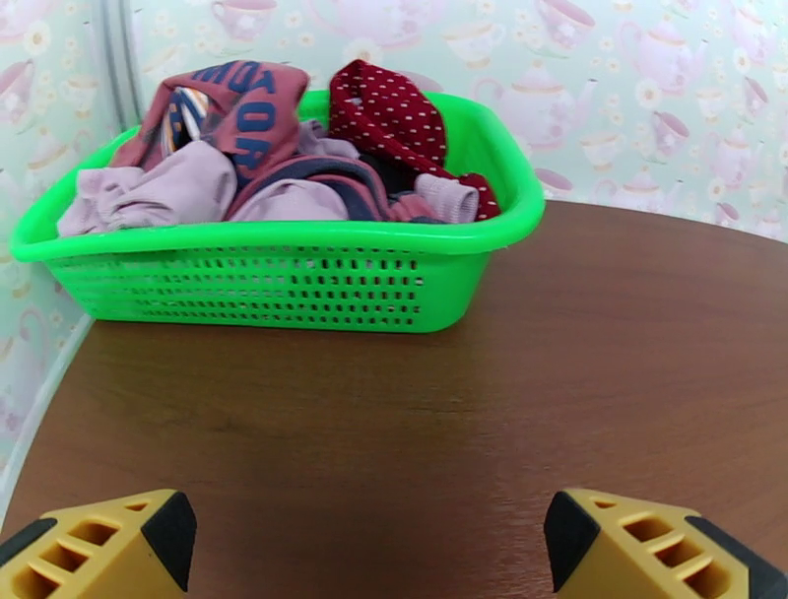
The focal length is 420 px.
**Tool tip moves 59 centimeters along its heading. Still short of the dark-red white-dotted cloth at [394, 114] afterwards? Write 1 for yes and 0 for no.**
0

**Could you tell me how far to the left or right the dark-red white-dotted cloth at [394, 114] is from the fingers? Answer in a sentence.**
The side-to-side move that centers the gripper on the dark-red white-dotted cloth at [394, 114] is 1.5 centimeters to the right.

